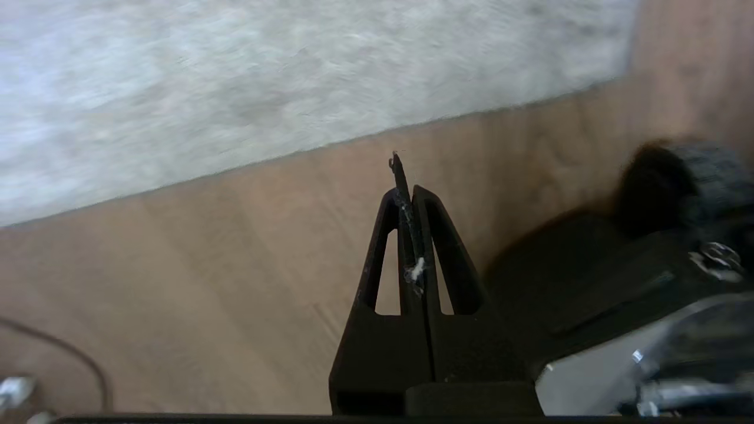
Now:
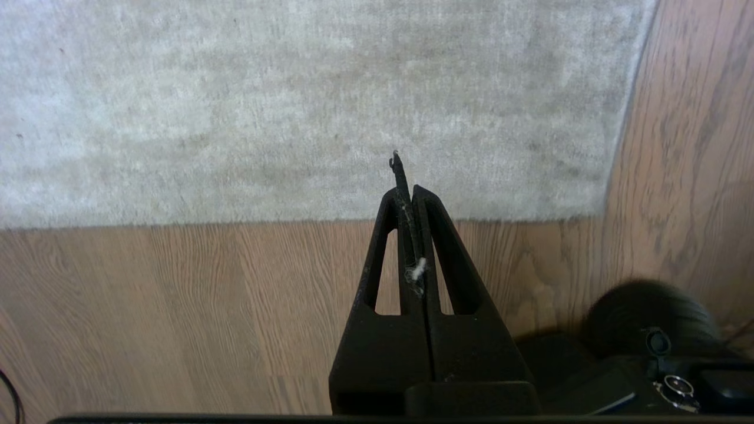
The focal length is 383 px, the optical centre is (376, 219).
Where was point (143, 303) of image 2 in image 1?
[165, 266]
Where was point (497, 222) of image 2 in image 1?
[504, 110]
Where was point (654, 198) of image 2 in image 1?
[687, 40]
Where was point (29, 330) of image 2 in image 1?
[75, 308]
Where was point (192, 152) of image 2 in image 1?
[153, 107]
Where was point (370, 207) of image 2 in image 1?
[361, 123]
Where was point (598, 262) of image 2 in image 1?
[623, 130]
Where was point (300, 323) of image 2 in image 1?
[320, 253]
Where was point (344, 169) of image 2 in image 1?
[321, 88]
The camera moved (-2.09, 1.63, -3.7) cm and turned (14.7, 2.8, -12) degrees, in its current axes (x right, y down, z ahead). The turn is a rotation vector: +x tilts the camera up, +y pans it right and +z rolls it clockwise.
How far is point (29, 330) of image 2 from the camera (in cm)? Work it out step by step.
Same point in image 1: (75, 308)
Lens distortion: small
With the camera's turn undone = (75, 308) rotated by (-14.7, -2.8, 12) degrees = (-7, 348)
Parallax in x = -7 - 29 = -36 px
Pixels from centre = -7 - 376 = -383 px
Depth = (focal length * move right - pixels from centre * move ahead) / parallax = (383 * (-2.09) - (-383) * (-3.7)) / (-36) = (-800.47 - 1417.1) / (-36) = -2217.57 / (-36) = 61.6 cm
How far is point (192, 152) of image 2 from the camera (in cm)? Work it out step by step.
Same point in image 1: (153, 107)
Lens distortion: small
With the camera's turn undone = (153, 107) rotated by (-14.7, -2.8, 12) degrees = (158, 162)
Parallax in x = 158 - 192 = -34 px
Pixels from centre = 158 - 376 = -218 px
Depth = (focal length * move right - pixels from centre * move ahead) / parallax = (383 * (-2.09) - (-218) * (-3.7)) / (-34) = (-800.47 - 806.6) / (-34) = -1607.07 / (-34) = 47.3 cm
